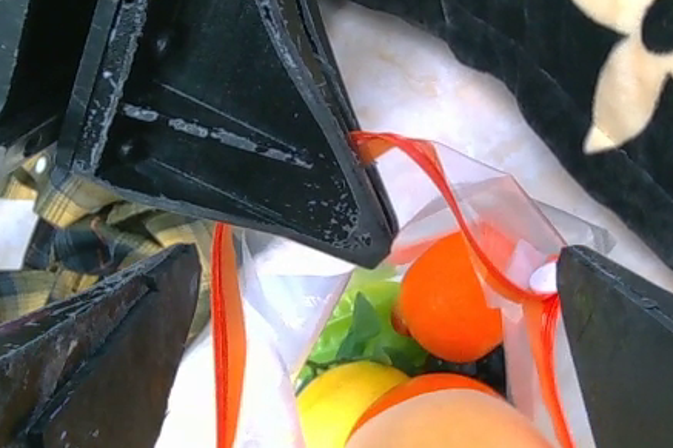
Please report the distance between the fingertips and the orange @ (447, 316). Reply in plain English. Distance from the claw tips to the orange @ (447, 316) is estimated at 141 millimeters.
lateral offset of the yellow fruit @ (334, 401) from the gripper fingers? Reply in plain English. The side offset from the fingertips to the yellow fruit @ (334, 401) works out to 25 millimeters to the left.
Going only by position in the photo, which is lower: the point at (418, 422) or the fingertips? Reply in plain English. The point at (418, 422) is lower in the photo.
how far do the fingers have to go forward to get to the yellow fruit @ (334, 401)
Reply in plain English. The yellow fruit @ (334, 401) lies ahead of the gripper tips, along the gripper axis, by 23 millimeters.
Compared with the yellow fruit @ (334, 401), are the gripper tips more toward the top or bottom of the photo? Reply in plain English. The gripper tips are nearer the top of the photo than the yellow fruit @ (334, 401).
